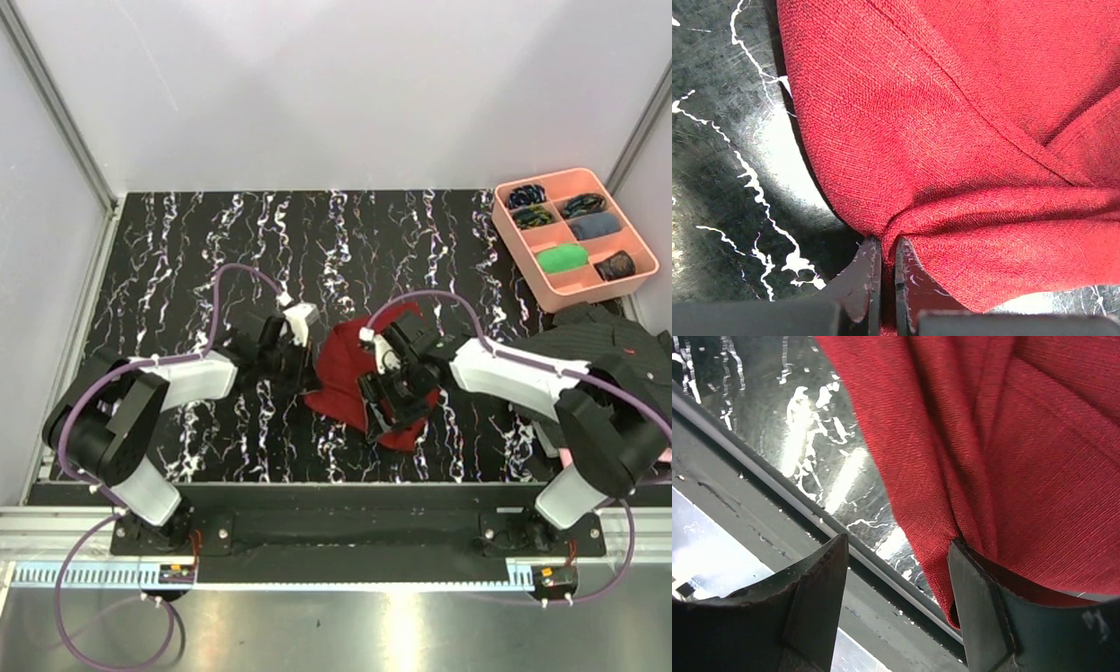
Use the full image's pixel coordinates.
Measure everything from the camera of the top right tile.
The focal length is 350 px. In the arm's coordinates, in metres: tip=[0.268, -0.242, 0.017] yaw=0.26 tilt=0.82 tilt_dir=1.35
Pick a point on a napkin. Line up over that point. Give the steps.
Napkin: at (985, 118)
Spot straight below the gripper: (892, 247)
Error right in the picture ≈ 0.044 m
Error up in the picture ≈ 0.056 m
Picture right, in the arm's axes = (cos(yaw), sin(yaw)) = (cos(0.26), sin(0.26)) = (0.966, 0.257)
Picture up, in the arm's axes = (-sin(yaw), cos(yaw)) = (-0.257, 0.966)
Move = error right * picture right + error up * picture up = 0.044 * (0.966, 0.257) + 0.056 * (-0.257, 0.966) = (0.028, 0.065) m
Target = tip + move = (0.268, -0.242) + (0.028, 0.065) = (0.296, -0.177) m
Length of the move = sqrt(0.028^2 + 0.065^2) = 0.071 m
Lined up to begin with (within 0.02 m)? 0.071 >= 0.02, so no
